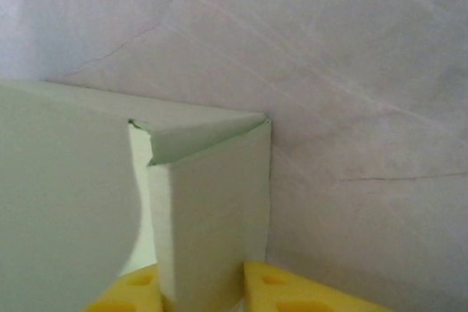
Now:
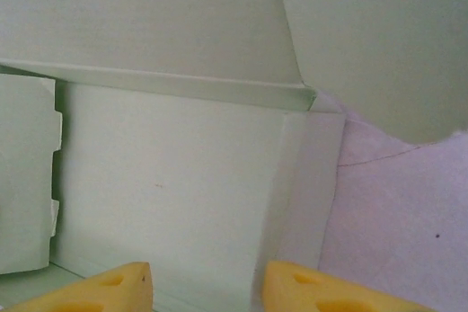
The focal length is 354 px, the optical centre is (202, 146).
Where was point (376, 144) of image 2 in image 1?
[434, 151]
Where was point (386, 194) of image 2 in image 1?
[447, 233]
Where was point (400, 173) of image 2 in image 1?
out of view
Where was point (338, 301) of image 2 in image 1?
on the gripper
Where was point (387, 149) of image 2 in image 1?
[453, 162]
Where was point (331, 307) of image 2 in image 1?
on the gripper
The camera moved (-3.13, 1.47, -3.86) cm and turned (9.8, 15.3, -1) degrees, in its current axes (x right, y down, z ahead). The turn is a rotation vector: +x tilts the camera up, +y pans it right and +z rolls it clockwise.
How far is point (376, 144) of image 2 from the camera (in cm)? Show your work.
Match in image 1: (434, 151)
Lens distortion: small
Corrected for the turn = (434, 151) rotated by (-9.8, -15.3, 1) degrees = (318, 211)
Disparity in y = 211 - 144 = 67 px
Pixels from centre = 211 - 146 = 65 px
Depth = (focal length × move down - pixels from centre × move ahead) / disparity = (354 × 1.47 - 65 × (-3.86)) / 67 = (520.38 - (-250.9)) / 67 = 771.28 / 67 = 11.5 cm
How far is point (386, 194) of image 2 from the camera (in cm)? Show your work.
Match in image 1: (447, 233)
Lens distortion: small
Corrected for the turn = (447, 233) rotated by (-9.8, -15.3, 1) degrees = (334, 288)
Disparity in y = 288 - 194 = 94 px
Pixels from centre = 288 - 146 = 142 px
Depth = (focal length × move down - pixels from centre × move ahead) / disparity = (354 × 1.47 - 142 × (-3.86)) / 94 = (520.38 - (-548.12)) / 94 = 1068.5 / 94 = 11.4 cm
